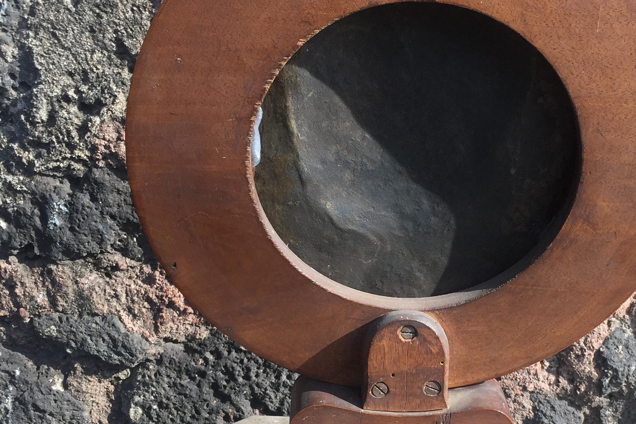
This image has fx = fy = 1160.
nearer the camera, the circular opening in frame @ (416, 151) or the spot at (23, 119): The circular opening in frame @ (416, 151)
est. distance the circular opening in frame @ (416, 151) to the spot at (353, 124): 3.1 cm
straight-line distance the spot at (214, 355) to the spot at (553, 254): 28.8 cm
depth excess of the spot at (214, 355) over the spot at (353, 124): 21.9 cm
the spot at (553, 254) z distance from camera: 52.6 cm
